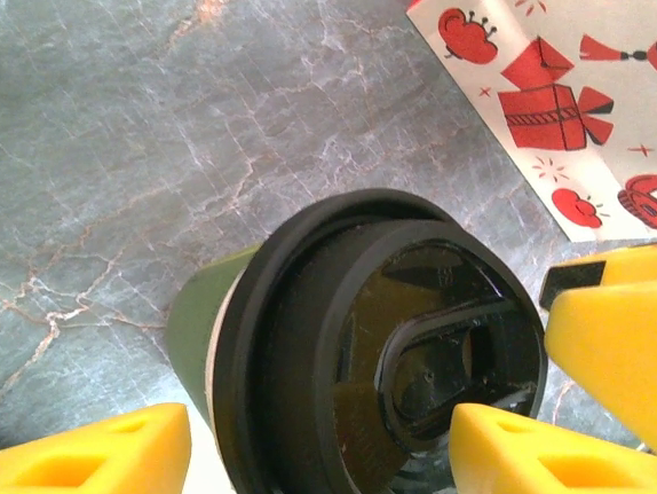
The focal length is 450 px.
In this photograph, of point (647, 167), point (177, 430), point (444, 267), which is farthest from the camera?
point (647, 167)

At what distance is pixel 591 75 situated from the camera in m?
0.233

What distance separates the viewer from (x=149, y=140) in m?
0.190

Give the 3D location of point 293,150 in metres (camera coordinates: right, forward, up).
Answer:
(-0.018, 0.226, 0.048)

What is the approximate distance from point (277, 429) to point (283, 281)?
2.9 centimetres

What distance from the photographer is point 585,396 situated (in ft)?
1.149

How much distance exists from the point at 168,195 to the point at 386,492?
5.83 inches

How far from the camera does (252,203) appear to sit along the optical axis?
0.699ft

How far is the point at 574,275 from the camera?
0.464 ft

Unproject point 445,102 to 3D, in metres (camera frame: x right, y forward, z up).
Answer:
(0.073, 0.285, 0.090)

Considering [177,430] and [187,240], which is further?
[187,240]

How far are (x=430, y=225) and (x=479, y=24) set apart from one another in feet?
0.645

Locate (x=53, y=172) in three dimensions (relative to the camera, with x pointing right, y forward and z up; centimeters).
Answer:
(-10.6, 17.0, 2.9)

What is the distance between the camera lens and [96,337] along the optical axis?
175 mm

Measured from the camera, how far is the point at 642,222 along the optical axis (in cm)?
29.3

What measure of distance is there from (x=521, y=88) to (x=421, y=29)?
6.8 centimetres

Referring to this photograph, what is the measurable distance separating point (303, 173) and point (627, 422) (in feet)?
0.573

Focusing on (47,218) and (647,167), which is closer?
(47,218)

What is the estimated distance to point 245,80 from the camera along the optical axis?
0.704 feet

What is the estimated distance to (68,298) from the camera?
17.0 centimetres

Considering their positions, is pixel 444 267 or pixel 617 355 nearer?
pixel 617 355

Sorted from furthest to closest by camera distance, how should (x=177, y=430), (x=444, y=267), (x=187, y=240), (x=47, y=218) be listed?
1. (x=187, y=240)
2. (x=47, y=218)
3. (x=444, y=267)
4. (x=177, y=430)

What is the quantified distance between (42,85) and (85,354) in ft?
0.346
